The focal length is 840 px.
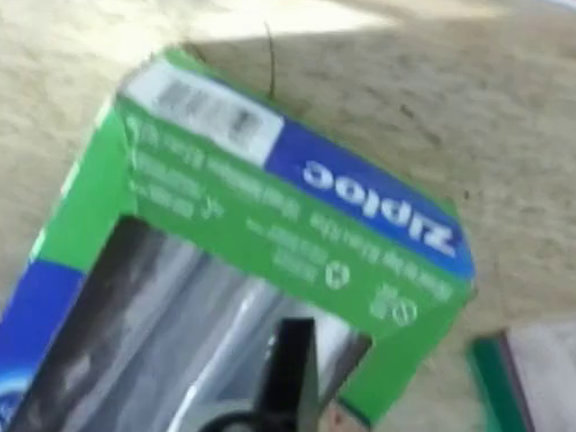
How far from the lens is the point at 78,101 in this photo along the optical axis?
33.5cm

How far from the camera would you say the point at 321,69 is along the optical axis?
32.1cm

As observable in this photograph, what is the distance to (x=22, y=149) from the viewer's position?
0.344 meters

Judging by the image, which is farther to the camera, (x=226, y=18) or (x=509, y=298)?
(x=509, y=298)

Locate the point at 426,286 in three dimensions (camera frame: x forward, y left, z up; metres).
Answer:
(0.263, -0.044, -0.022)

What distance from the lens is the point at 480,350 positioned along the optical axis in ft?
1.155

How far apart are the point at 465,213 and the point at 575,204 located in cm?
4.4

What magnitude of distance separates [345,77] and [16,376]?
157mm

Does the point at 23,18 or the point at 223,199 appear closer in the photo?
the point at 223,199

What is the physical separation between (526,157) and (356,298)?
0.105m

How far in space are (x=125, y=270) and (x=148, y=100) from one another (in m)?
0.054

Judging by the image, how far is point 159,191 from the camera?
0.260m

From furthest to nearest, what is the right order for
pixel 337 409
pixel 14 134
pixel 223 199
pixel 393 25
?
pixel 14 134
pixel 393 25
pixel 337 409
pixel 223 199

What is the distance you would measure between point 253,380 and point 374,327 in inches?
1.82

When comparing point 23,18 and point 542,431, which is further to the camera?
point 542,431

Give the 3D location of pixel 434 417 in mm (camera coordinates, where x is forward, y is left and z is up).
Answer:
(367, -66, -90)

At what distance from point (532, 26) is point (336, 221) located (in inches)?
4.54

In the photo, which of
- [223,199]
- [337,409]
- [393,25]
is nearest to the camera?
[223,199]

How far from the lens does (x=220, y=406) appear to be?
287 millimetres

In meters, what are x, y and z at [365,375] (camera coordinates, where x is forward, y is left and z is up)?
(0.275, -0.026, -0.053)

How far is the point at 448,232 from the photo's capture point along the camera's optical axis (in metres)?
0.286

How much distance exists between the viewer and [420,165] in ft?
1.079

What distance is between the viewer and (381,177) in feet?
1.011
